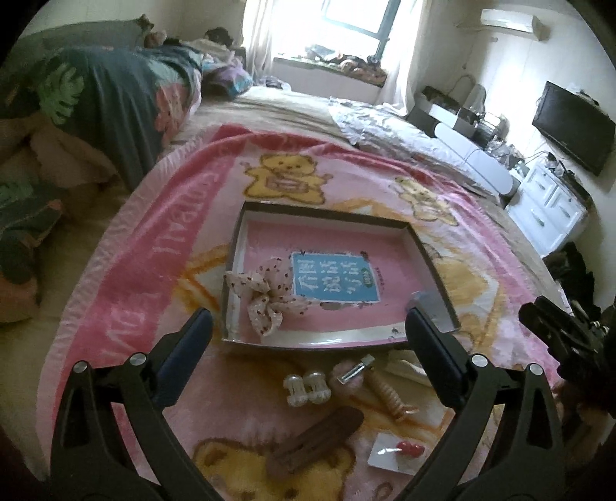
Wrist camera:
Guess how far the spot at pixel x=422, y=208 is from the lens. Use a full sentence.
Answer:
The depth of the spot at pixel x=422, y=208 is 55.5 cm.
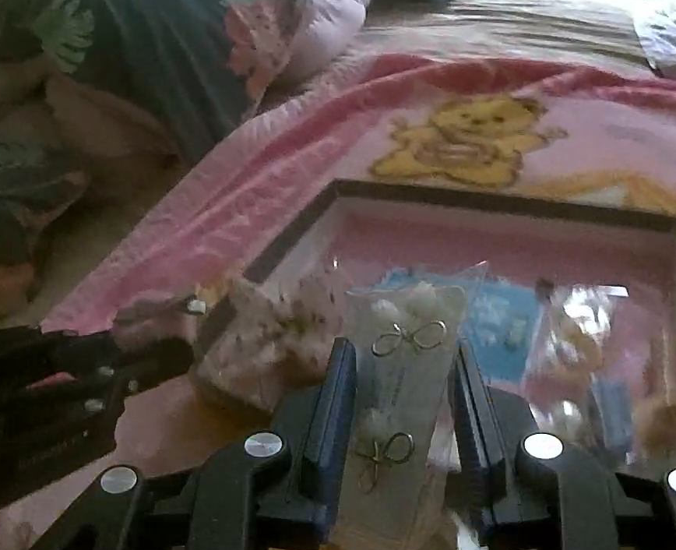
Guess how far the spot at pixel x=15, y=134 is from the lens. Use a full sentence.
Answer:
The depth of the spot at pixel x=15, y=134 is 55.5 cm.
